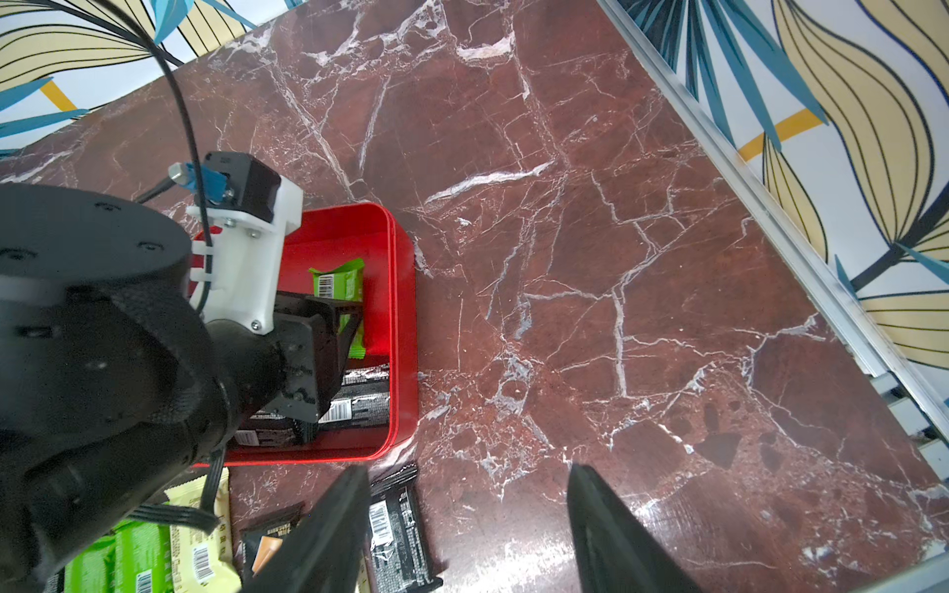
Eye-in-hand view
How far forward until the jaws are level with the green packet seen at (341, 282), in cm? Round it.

Around 21 centimetres

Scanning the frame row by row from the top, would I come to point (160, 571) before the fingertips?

No

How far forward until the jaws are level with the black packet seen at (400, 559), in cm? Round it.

Around 8 centimetres

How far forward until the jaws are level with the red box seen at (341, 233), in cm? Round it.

Around 25 centimetres

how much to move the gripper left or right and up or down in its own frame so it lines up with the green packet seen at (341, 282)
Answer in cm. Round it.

Left 11 centimetres, down 4 centimetres

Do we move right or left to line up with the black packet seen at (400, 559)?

Left

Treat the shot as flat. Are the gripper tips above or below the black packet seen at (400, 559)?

Above

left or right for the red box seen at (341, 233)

Left

